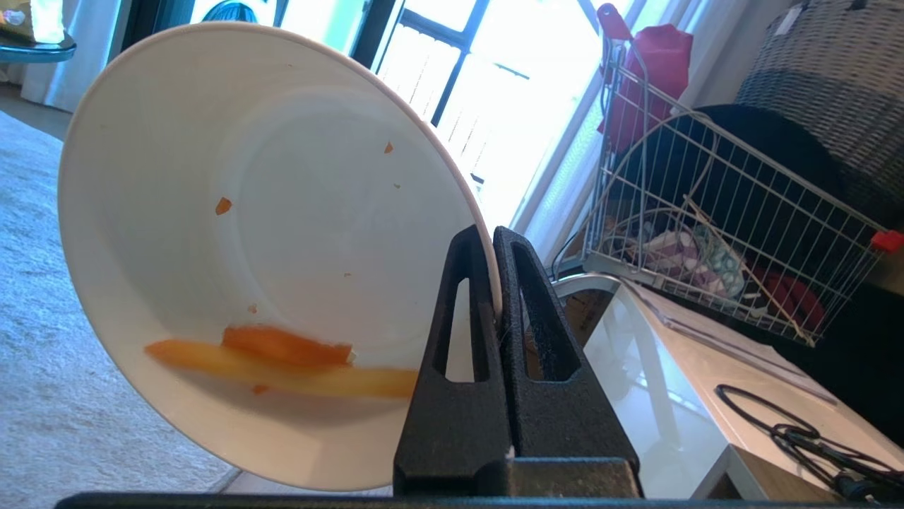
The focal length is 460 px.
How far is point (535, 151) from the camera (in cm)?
161.8
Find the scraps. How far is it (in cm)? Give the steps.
Position in the image: (282, 357)
Edges: (223, 331), (349, 360)
Size in the image = √((349 - 223)² + (360 - 331)²) = 129 px
Physical size ≈ 4.3 cm
Distance from the camera = focal length · physical size / size in the image = 460 · 4.3 / 129 = 15.3 cm
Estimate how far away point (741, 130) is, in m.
0.837
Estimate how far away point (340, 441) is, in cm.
14.1
